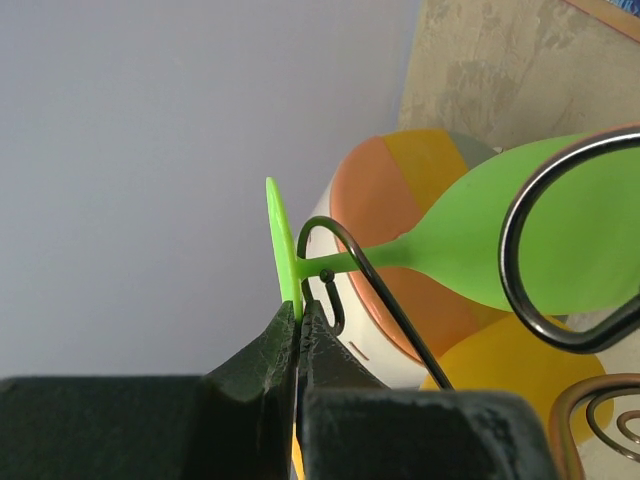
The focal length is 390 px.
- Report the depth difference of the spot at pixel x=1, y=244 with respect to the spot at pixel x=168, y=422.
- Something like 39.4 cm.
- Which of these is closer to the viewer: the spot at pixel x=261, y=99 or the spot at pixel x=319, y=324?
- It looks like the spot at pixel x=319, y=324 is nearer.
- please estimate depth for the spot at pixel x=519, y=296
- Depth: 7.7 cm.
- In this picture, how far from the camera is the spot at pixel x=377, y=216?
- It's about 30.5 cm away.
- What distance separates the spot at pixel x=461, y=335 from the camera?
- Roughly 26.0 cm.
- how far is the spot at pixel x=461, y=335 from the spot at pixel x=519, y=296 in real life
- Around 19.7 cm.
- Measure the spot at pixel x=168, y=422 to the spot at pixel x=1, y=244, straight line.
- My estimate is 52.4 cm.
